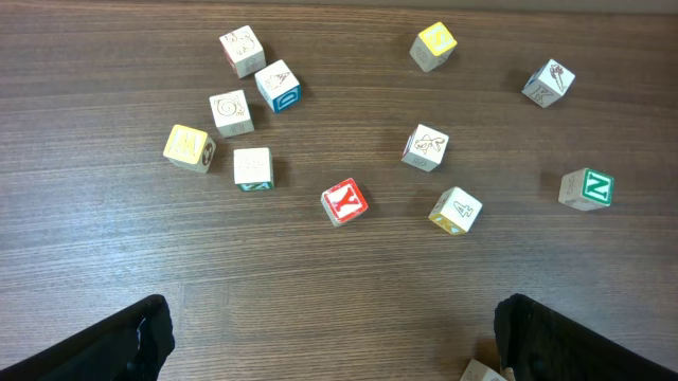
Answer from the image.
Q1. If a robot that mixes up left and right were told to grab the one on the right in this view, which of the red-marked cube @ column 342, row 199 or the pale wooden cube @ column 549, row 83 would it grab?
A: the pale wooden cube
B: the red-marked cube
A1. B

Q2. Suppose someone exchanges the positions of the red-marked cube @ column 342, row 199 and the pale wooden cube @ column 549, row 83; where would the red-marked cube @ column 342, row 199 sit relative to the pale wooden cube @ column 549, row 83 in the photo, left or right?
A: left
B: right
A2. B

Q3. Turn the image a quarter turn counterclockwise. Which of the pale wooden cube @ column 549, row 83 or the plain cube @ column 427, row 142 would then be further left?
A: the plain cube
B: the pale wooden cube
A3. B

